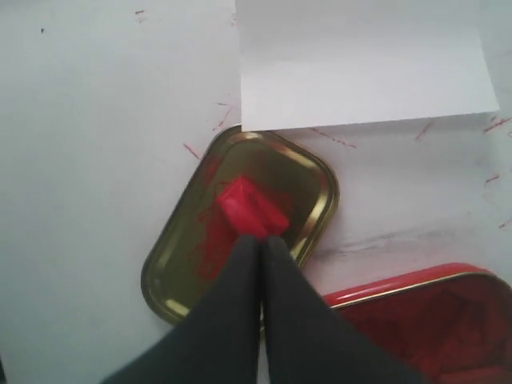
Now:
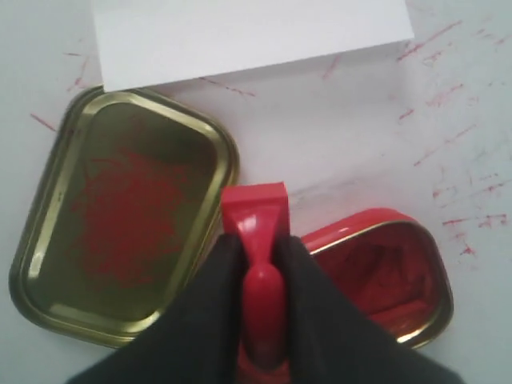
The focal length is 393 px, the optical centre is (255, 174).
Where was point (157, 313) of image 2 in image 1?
hidden
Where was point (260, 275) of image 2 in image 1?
on the gripper
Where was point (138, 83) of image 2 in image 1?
[266, 127]
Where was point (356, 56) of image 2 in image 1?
[447, 124]
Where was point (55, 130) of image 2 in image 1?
[199, 157]
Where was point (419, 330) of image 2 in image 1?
out of view
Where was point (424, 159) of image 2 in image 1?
[509, 222]
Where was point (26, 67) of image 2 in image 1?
[188, 110]
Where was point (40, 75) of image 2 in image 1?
[197, 116]
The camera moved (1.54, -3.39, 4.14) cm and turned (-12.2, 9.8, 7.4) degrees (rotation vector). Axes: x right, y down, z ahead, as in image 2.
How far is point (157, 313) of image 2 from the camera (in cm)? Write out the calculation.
Match in image 1: hidden, so can't triangulate
Depth: about 21.9 cm
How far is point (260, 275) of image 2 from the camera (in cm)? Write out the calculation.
Match in image 1: it moves with the camera, so can't triangulate
Depth: about 9.4 cm
